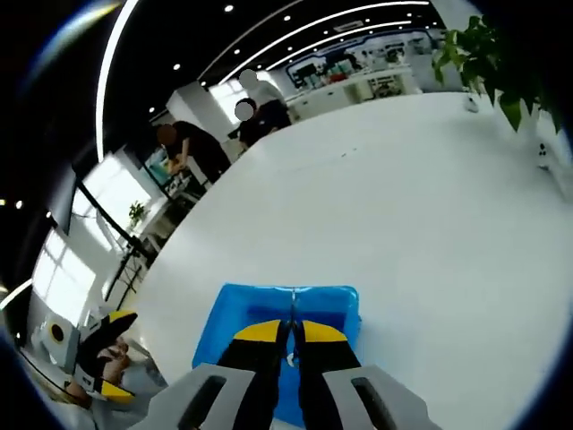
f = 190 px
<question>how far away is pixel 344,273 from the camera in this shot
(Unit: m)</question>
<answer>Maybe 0.219 m.</answer>
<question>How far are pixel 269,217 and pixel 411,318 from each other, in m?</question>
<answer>0.318 m or so.</answer>
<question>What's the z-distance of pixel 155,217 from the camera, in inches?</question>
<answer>I'd say 66.5 in.</answer>
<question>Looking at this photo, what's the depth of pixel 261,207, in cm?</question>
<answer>43.8 cm.</answer>
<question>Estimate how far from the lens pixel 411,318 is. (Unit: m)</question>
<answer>Approximately 0.142 m.</answer>
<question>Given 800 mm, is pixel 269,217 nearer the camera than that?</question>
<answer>yes</answer>
